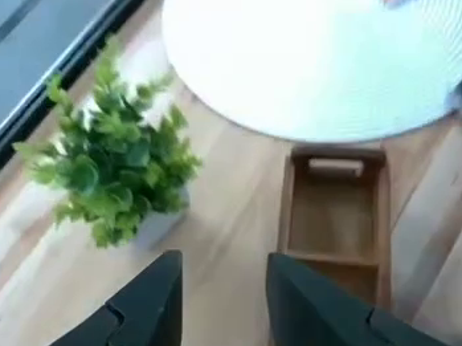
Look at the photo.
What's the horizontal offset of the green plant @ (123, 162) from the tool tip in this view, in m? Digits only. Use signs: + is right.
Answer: -0.055
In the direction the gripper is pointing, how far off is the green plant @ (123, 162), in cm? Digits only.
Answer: 17.1
